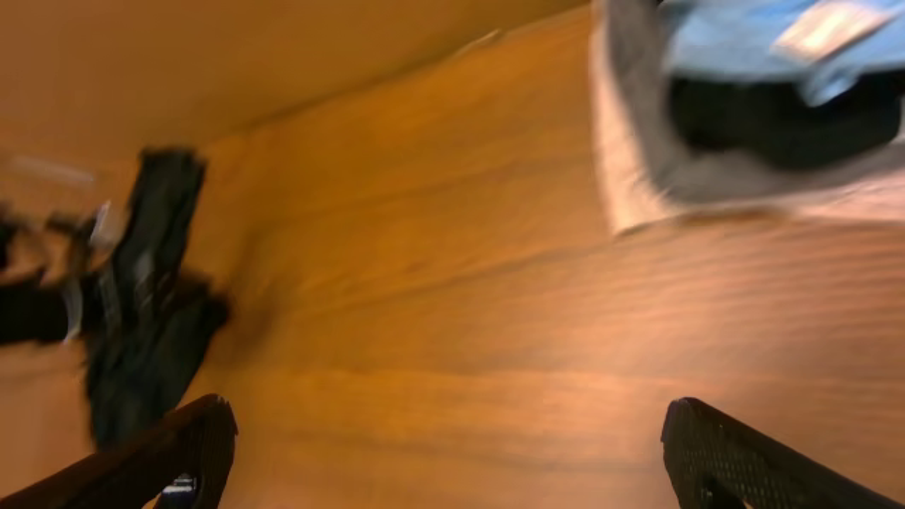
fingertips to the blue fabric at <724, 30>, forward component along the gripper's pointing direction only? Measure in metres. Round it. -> 0.24 metres
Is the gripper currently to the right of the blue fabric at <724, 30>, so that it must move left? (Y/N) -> N
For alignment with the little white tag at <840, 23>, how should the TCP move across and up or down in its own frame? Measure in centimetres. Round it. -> right 20 centimetres and up 8 centimetres
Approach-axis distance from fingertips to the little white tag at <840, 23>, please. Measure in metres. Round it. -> 0.19 metres
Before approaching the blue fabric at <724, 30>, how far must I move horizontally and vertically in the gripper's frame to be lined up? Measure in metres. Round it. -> right 0.17 metres and up 0.08 metres
